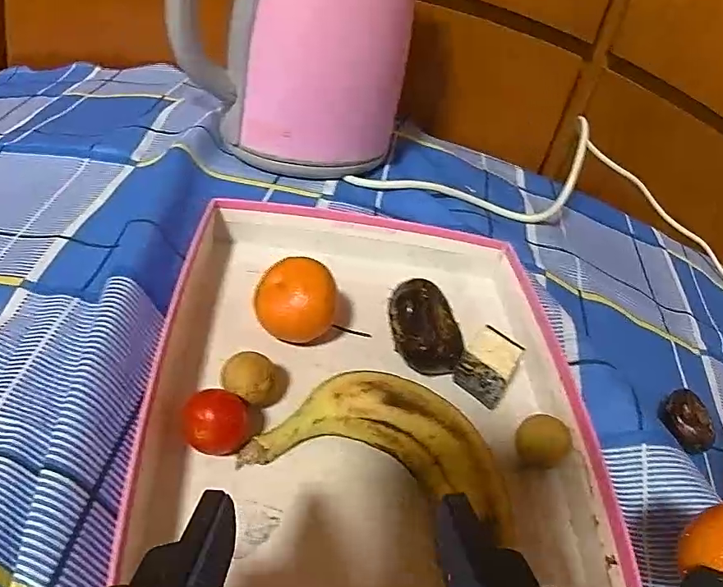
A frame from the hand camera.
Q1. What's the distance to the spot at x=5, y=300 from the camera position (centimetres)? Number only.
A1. 23.2

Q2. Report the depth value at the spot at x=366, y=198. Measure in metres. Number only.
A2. 0.382

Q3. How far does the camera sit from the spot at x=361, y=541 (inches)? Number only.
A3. 6.9

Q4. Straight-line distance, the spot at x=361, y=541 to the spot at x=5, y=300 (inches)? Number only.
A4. 9.0

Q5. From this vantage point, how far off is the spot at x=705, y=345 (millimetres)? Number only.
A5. 368

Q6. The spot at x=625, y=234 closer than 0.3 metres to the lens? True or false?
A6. false

